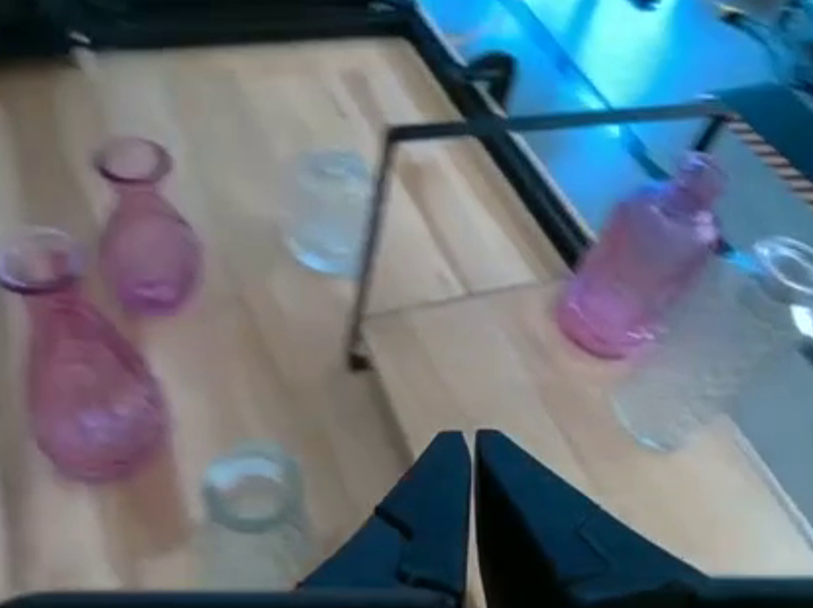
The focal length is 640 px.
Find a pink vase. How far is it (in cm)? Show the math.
Position in the image: (649, 255)
Endpoints: (579, 346), (714, 162)
Apparent span = sqrt((714 - 579)^2 + (346 - 162)^2) = 228 px
Physical span ≈ 13.0 cm
Distance from the camera = focal length * physical span / apparent span = 640 * 13.0 / 228 = 36.5 cm
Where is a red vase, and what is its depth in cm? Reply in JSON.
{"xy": [95, 397], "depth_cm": 31.6}
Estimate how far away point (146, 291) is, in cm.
38.6
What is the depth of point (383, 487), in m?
0.376
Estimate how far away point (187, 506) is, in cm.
34.7
